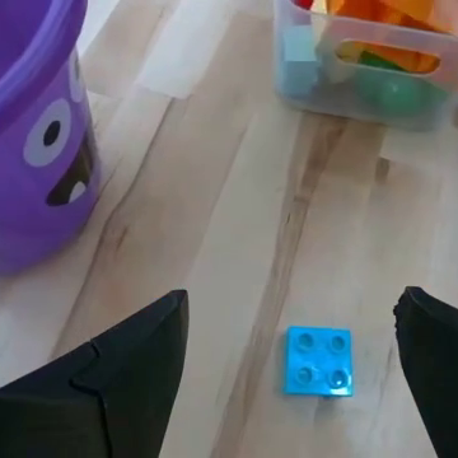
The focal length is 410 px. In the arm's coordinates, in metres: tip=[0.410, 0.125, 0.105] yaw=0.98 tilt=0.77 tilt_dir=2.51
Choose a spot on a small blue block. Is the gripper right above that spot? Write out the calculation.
Small blue block: pixel (319, 345)
Where the gripper would land: (265, 360)
Error right in the picture ≈ 0.026 m
Error up in the picture ≈ 0.004 m
Picture right, in the arm's axes = (cos(yaw), sin(yaw)) = (cos(0.98), sin(0.98)) = (0.557, 0.830)
Picture up, in the arm's axes = (-sin(yaw), cos(yaw)) = (-0.830, 0.557)
Move = error right × picture right + error up × picture up = 0.026 × (0.557, 0.830) + 0.004 × (-0.830, 0.557) = (0.011, 0.024) m
New position = tip + move = (0.410, 0.125) + (0.011, 0.024) = (0.421, 0.149) m
Distance to move = √(0.011² + 0.024²) = 0.026 m
Lined up (within 0.02 m)? 0.026 ≥ 0.02, so no
